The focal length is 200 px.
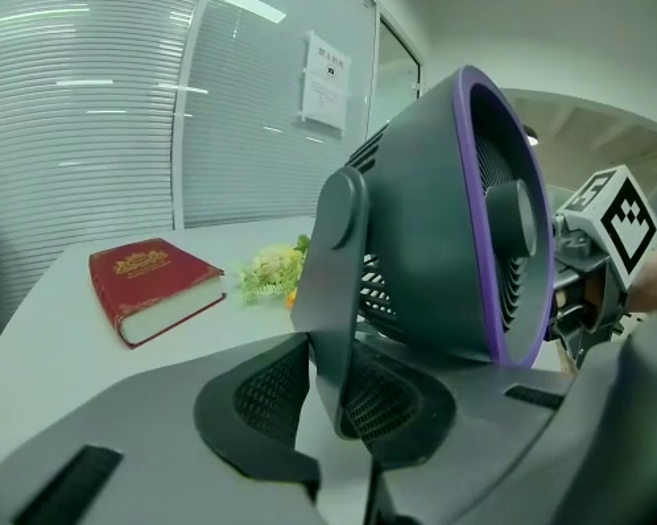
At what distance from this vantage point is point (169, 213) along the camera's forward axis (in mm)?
585

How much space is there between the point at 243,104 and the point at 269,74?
0.202 metres

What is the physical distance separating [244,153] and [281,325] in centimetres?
73.6

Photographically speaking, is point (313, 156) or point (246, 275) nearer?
point (246, 275)

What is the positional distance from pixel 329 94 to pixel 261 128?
47.0 centimetres

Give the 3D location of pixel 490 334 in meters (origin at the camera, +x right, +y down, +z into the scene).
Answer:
(0.054, 0.025, 0.057)

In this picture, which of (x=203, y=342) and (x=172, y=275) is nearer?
(x=203, y=342)

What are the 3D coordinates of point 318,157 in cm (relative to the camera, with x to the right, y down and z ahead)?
(-5.0, -56.7, 98.7)

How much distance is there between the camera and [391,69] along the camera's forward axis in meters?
1.296

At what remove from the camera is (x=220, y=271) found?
0.307 m

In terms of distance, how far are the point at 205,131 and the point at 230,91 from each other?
0.193 meters

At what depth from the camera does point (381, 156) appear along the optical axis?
8.3cm

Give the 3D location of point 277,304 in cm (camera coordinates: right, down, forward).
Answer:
(-8.6, 7.2, 33.4)

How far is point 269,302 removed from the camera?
33.5 cm

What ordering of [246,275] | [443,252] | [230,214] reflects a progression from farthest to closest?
[230,214] > [246,275] > [443,252]

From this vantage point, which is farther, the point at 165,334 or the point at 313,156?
the point at 313,156

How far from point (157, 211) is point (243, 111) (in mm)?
515

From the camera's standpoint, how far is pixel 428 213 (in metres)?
0.064

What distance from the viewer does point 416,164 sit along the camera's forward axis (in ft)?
0.216

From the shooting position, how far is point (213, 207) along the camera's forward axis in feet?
2.311

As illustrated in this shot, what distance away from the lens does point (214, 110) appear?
0.549 meters

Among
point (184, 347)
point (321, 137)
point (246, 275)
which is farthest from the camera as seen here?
point (321, 137)
